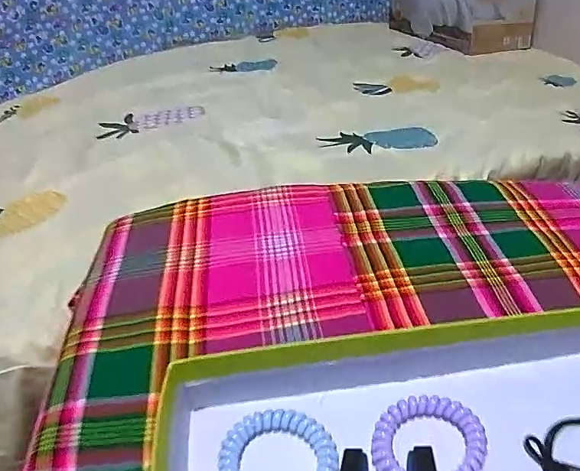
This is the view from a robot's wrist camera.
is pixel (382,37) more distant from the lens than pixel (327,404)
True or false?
True
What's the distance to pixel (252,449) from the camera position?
Pixel (252,449) sits 19 centimetres from the camera.
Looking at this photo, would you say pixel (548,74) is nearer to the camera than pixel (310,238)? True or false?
False
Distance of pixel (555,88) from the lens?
The distance from the camera to pixel (555,88) is 100 centimetres.
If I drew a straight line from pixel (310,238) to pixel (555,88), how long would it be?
The actual distance between pixel (310,238) and pixel (555,88) is close to 100 centimetres.
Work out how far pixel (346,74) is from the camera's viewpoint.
The distance from the camera to pixel (346,74) comes out to 101 centimetres.
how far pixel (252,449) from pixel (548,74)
Straight-line distance, pixel (252,449) to pixel (548,74): 132 centimetres.
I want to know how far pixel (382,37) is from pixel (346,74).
As the crow flies, pixel (382,37) to pixel (346,74) is 49 centimetres.
